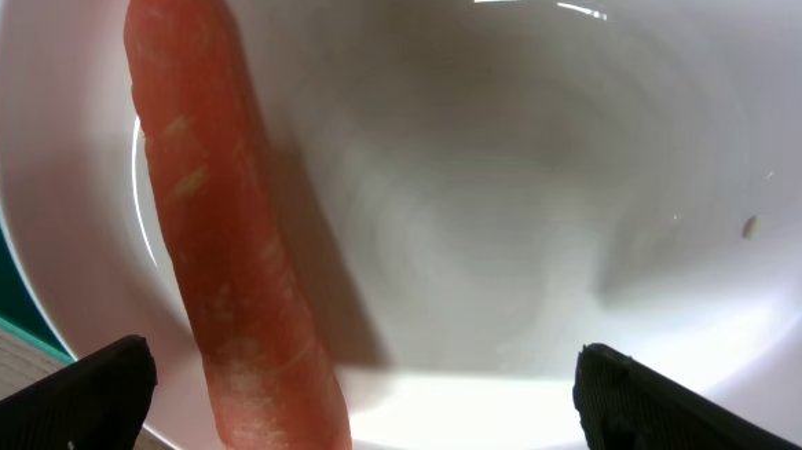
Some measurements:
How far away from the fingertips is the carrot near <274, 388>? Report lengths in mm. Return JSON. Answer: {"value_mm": 19}
